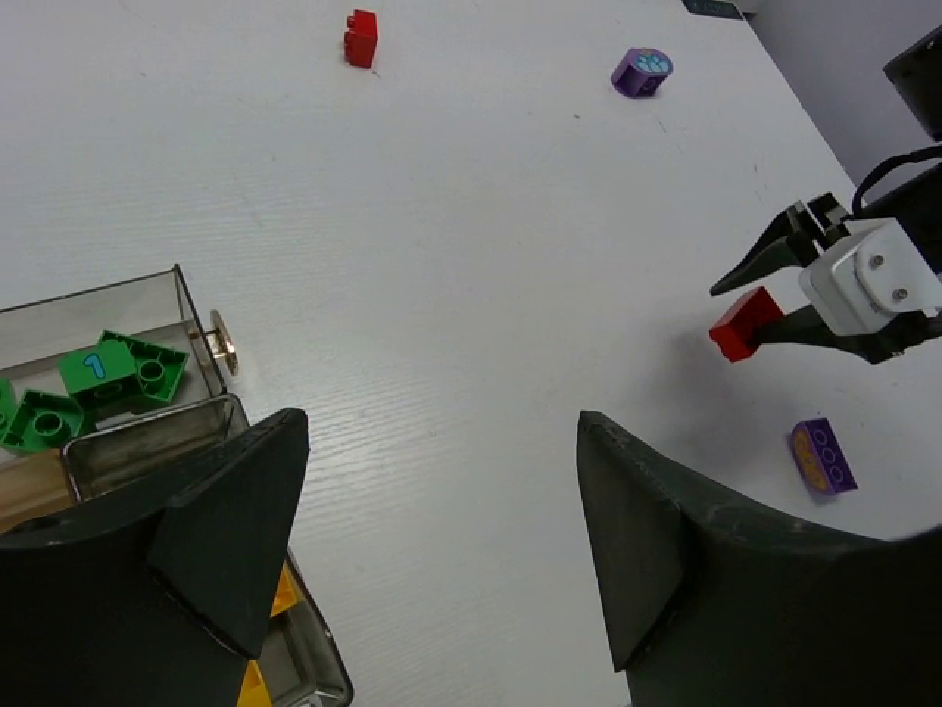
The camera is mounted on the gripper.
Scanning the image like a line of English text, which would you come to first, the green brick located at (162, 364) or the small red lego located at (361, 37)? the green brick
Reading the picture as a north-up map, is the green brick located at (162, 364) further north than the small red lego located at (361, 37)? no
Suppose someone at the camera is told the small red lego located at (361, 37) is leftward of the green brick located at (162, 364). Were they told the truth? no
In top-left-origin pixel coordinates, would checking whether the y of the green brick located at (162, 364) exceeds the y of the small red lego located at (361, 37) return true? yes
Would the small red lego located at (361, 37) need a longer hook than the green brick located at (162, 364) to pull it in to the camera? yes
